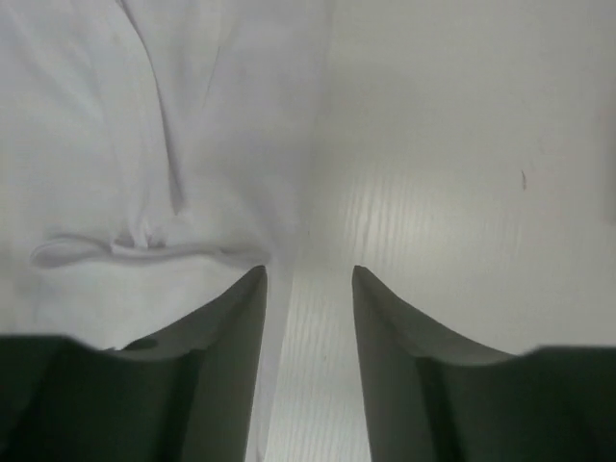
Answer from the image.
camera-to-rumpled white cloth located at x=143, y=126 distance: 0.26 m
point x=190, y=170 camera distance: 0.27 m
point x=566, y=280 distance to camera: 0.28 m
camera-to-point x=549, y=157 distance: 0.26 m
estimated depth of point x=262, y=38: 0.25 m
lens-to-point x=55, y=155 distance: 0.26 m
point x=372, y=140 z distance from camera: 0.26 m
